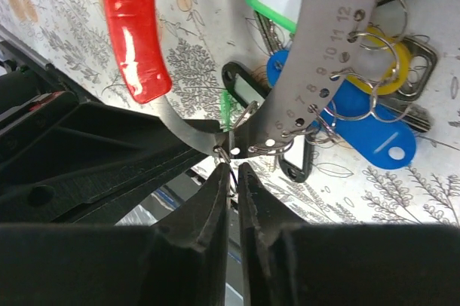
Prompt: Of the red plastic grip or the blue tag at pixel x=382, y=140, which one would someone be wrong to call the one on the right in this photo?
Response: The red plastic grip

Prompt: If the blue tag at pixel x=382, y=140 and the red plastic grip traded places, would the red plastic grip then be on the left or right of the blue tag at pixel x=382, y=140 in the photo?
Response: Right

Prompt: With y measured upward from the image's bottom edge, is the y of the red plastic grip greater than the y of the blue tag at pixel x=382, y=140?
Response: Yes

